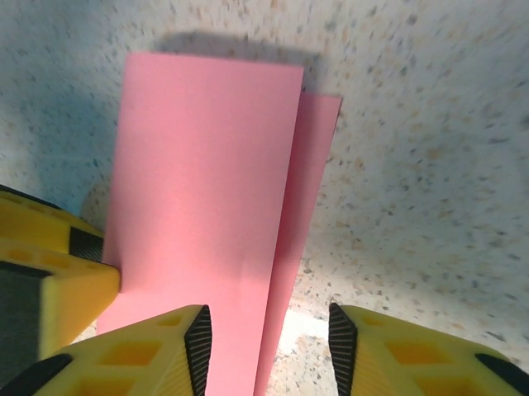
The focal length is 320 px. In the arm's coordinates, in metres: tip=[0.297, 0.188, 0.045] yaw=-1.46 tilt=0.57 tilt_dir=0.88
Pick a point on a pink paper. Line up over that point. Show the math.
Pink paper: at (207, 127)
Spot straight below the gripper: (311, 282)
Offset right in the image ≈ -0.036 m
Offset up in the image ≈ 0.062 m
Image right, in the arm's axes = (cos(yaw), sin(yaw)) = (cos(-1.46), sin(-1.46)) = (0.111, -0.994)
Image up, in the arm's axes = (-sin(yaw), cos(yaw)) = (0.994, 0.111)
Move = offset right × image right + offset up × image up = -0.036 × (0.111, -0.994) + 0.062 × (0.994, 0.111) = (0.058, 0.043) m
Goal = tip + move = (0.297, 0.188) + (0.058, 0.043) = (0.355, 0.231) m
Length of the move = √(0.058² + 0.043²) = 0.072 m
Lined up to begin with (within 0.02 m)? 0.072 ≥ 0.02, so no
